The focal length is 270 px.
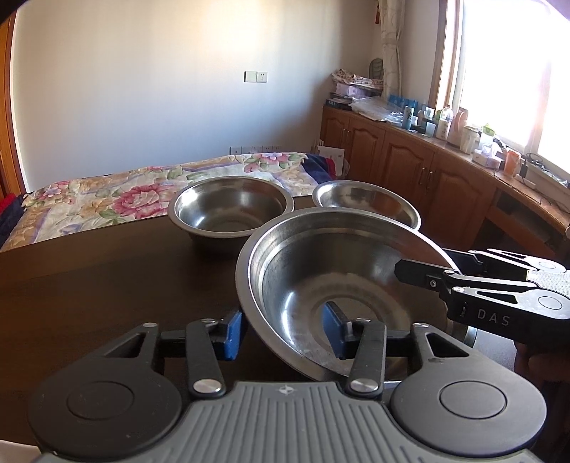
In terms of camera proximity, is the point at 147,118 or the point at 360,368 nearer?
the point at 360,368

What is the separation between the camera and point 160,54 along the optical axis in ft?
4.194

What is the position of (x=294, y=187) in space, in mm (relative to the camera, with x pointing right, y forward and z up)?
(25, 1050, 239)

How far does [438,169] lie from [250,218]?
46.66 inches

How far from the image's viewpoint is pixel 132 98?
138.6cm

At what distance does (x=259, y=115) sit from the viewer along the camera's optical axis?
6.006 ft

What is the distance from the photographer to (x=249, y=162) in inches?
47.25

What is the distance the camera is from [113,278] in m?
0.219

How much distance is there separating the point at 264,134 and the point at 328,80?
70.2cm

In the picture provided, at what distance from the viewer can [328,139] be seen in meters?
1.991

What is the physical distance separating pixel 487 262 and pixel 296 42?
6.802ft

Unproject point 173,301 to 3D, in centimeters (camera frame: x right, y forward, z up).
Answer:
(-9.8, 20.8, -4.7)

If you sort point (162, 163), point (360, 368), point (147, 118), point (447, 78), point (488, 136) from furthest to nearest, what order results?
point (162, 163) > point (147, 118) > point (447, 78) > point (488, 136) > point (360, 368)

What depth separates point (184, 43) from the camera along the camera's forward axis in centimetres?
129.6

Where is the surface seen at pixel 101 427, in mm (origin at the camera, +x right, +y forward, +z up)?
(-41, 37, -40)

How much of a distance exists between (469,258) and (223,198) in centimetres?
26.8

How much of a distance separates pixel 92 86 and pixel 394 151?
2044 mm

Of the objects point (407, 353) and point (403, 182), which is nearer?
point (407, 353)

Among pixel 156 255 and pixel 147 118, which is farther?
pixel 147 118

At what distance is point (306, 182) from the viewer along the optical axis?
3.608 ft

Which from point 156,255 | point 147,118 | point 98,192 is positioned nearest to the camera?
point 156,255

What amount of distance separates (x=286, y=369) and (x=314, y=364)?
70 millimetres

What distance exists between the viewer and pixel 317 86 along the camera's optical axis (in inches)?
72.11
